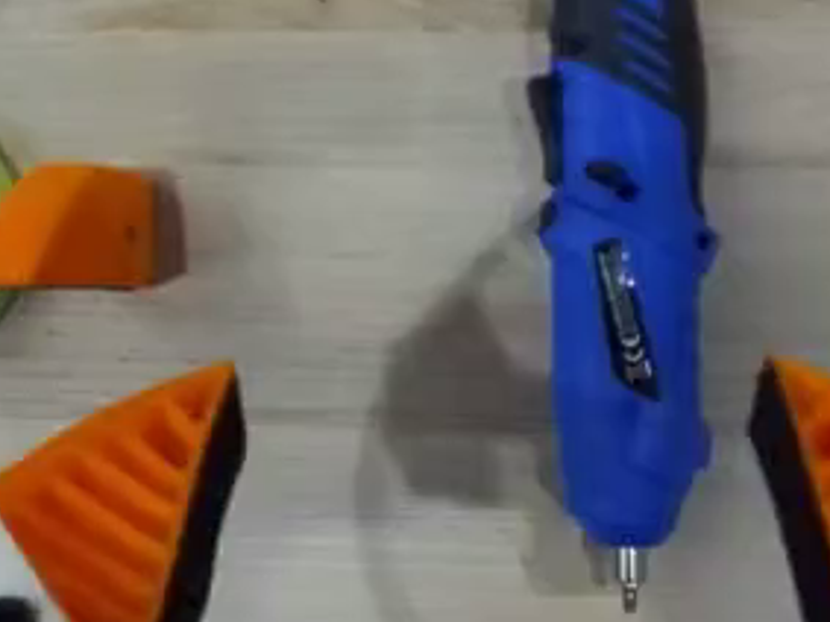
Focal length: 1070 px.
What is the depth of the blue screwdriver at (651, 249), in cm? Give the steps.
Physical span: about 5.3 cm
Endpoints: (551, 256), (714, 245)
Span in the image = sqrt((714 - 551)^2 + (256 - 245)^2) = 163 px
Distance = focal length * physical span / span in the image = 1070 * 5.3 / 163 = 34.8 cm
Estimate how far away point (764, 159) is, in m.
0.36
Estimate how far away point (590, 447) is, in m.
0.33
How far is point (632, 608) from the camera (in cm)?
36.2
